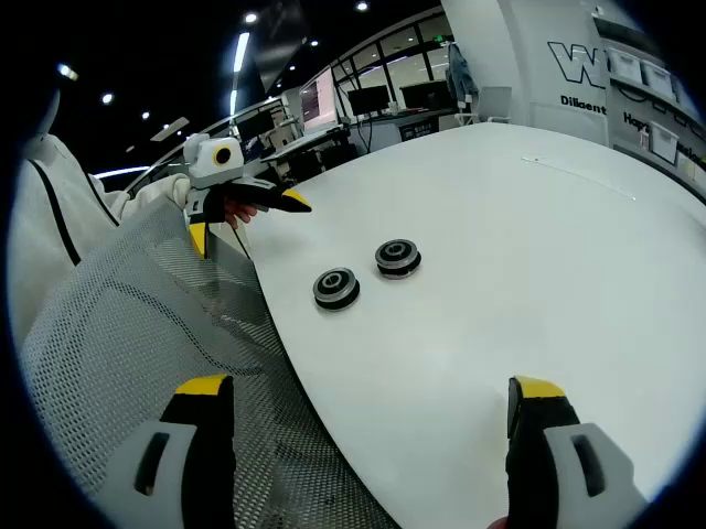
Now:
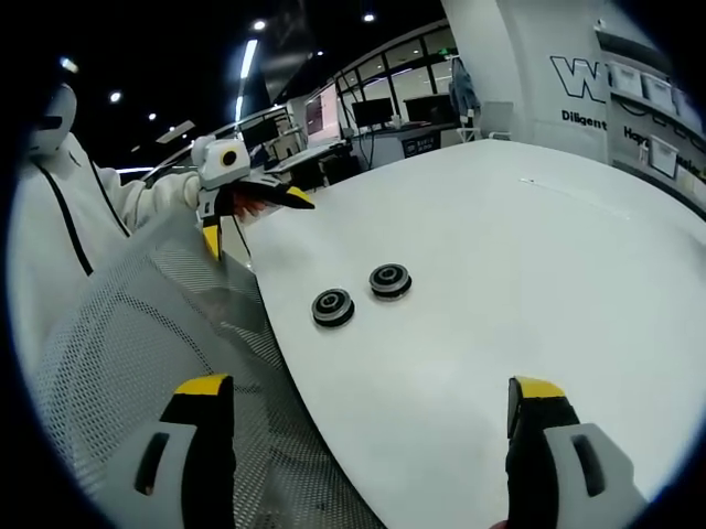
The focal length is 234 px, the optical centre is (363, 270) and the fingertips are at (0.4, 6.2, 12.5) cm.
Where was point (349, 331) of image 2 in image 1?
[353, 313]
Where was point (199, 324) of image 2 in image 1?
[195, 313]
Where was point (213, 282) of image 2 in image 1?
[209, 274]
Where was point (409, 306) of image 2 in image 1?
[417, 285]
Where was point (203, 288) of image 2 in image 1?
[199, 280]
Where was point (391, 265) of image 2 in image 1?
[398, 240]
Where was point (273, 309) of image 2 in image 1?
[271, 298]
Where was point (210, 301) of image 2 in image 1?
[208, 294]
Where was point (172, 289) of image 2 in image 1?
[166, 277]
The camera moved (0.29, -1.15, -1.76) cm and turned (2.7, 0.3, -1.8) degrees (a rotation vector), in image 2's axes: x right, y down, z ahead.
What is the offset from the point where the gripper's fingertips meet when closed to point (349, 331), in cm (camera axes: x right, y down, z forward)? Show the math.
Match in image 1: (353, 313)
Lens distortion: small
Without the rotation = (353, 313) rotated by (-2.7, -0.3, 1.8) degrees = (350, 324)
Disparity in y = 324 − 331 = -7 px, too small to triangulate
Estimated depth ≈ 22.4 cm
Right of the camera = (x − centre x) × depth ÷ focal length = (349 − 363) × 22.4 ÷ 234 = -1.3 cm
Down from the camera = (y − centre y) × depth ÷ focal length = (331 − 270) × 22.4 ÷ 234 = 5.8 cm
Offset = (right, down, depth) − fingertips = (-1.3, 5.8, 22.4) − (0.4, 6.2, 12.5) = (-1.7, -0.4, 9.9) cm
Would the fingertips close on that exact spot? no
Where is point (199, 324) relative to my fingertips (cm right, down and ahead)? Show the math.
Match in image 1: (195, 313)
Lens distortion: too large to triangulate
Estimated depth ≈ 18.8 cm
Right of the camera ≈ -16.4 cm
Down from the camera ≈ 5.4 cm
Offset = (right, down, depth) − fingertips = (-16.4, 5.4, 18.8) − (0.4, 6.2, 12.5) = (-16.8, -0.8, 6.3) cm
Would the fingertips close on that exact spot? no
